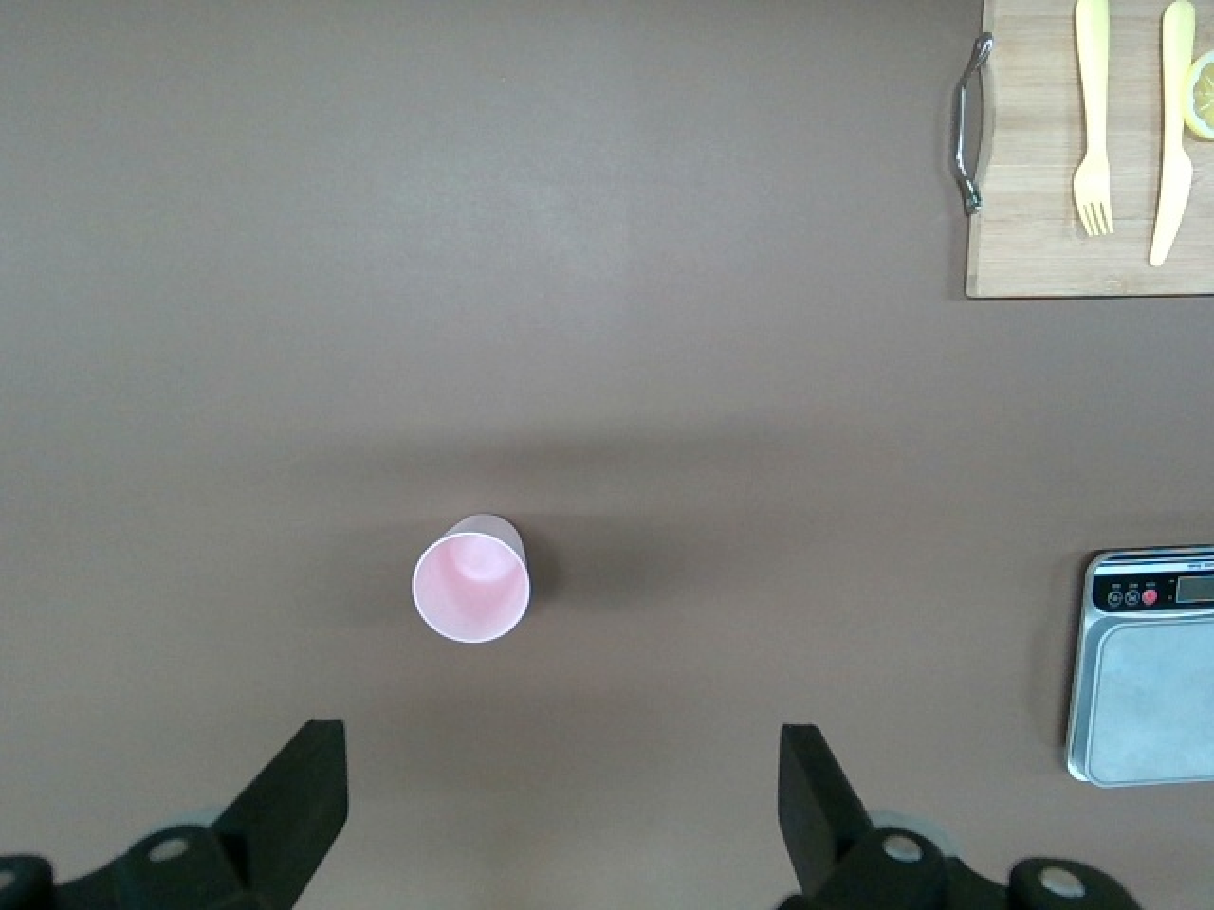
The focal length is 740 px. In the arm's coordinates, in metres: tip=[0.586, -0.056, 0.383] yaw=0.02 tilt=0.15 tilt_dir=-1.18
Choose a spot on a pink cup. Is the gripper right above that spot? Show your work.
Pink cup: pixel (469, 579)
Where the gripper would land: (568, 427)
Error right in the image ≈ -0.077 m
Error up in the image ≈ -0.111 m
Image right, in the arm's axes = (cos(yaw), sin(yaw)) = (cos(0.02), sin(0.02)) = (1.000, 0.020)
Image up, in the arm's axes = (-sin(yaw), cos(yaw)) = (-0.020, 1.000)
Move = error right × image right + error up × image up = -0.077 × (1.000, 0.020) + (-0.111) × (-0.020, 1.000) = (-0.075, -0.113) m
Target = tip + move = (0.586, -0.056) + (-0.075, -0.113) = (0.511, -0.169) m
Distance to move = √((-0.075)² + (-0.113)²) = 0.136 m
Lined up (within 0.02 m)? 0.136 ≥ 0.02, so no
